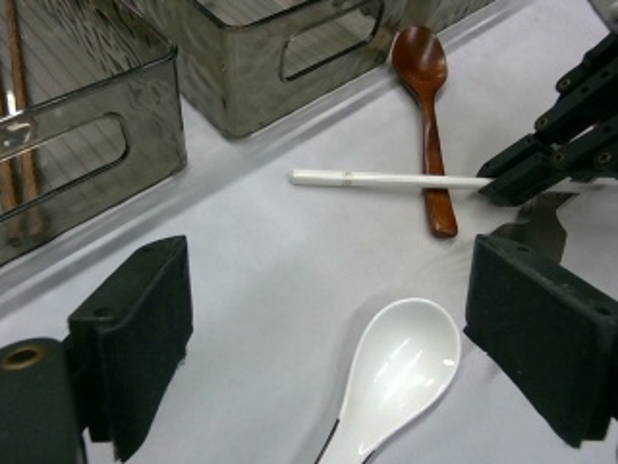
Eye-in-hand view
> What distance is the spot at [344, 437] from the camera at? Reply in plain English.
It's about 6.6 inches away.
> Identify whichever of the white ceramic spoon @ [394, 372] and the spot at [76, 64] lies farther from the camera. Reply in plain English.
The spot at [76, 64] lies farther out.
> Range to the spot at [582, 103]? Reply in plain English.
I'd say 8.6 inches.
